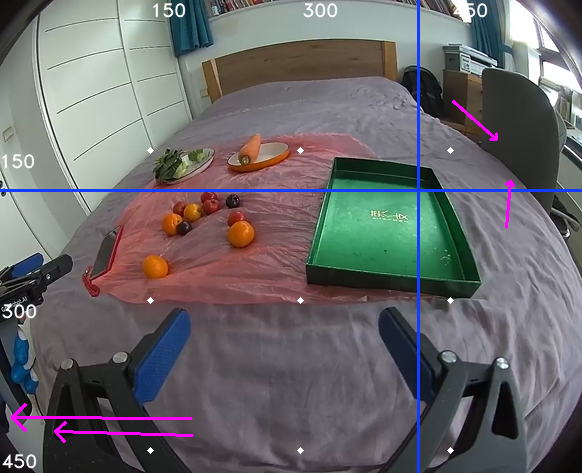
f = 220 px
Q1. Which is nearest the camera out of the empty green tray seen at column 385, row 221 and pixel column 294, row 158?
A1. the empty green tray seen at column 385, row 221

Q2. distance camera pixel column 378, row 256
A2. 11.1 inches

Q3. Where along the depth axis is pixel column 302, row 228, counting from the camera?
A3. 13.3 inches

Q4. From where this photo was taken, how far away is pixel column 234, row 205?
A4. 16.3 inches

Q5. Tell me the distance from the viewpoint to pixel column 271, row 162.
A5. 20.6 inches

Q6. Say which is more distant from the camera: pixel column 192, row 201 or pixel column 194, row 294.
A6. pixel column 192, row 201

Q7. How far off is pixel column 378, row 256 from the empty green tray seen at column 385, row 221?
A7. 3.0 inches

